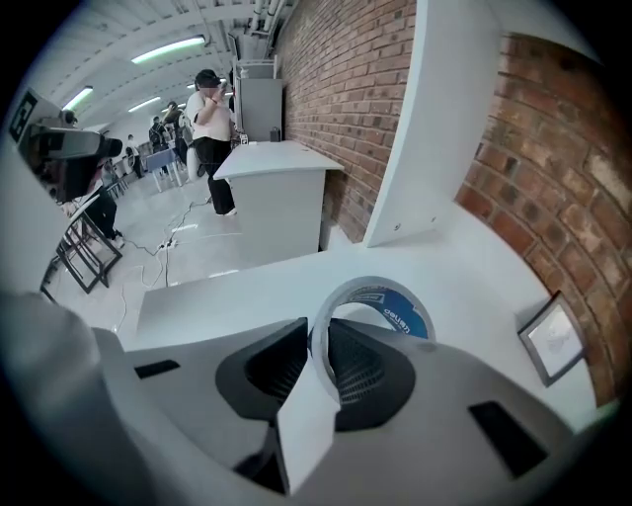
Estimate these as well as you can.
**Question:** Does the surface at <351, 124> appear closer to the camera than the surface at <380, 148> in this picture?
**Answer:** No

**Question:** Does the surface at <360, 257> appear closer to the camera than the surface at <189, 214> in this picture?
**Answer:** Yes

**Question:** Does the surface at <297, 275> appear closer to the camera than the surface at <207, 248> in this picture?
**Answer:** Yes

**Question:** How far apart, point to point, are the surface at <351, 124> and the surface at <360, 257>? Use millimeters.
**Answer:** 729 millimetres

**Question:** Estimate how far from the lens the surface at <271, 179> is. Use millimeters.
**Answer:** 638 millimetres

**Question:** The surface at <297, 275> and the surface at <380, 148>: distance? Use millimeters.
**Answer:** 590 millimetres

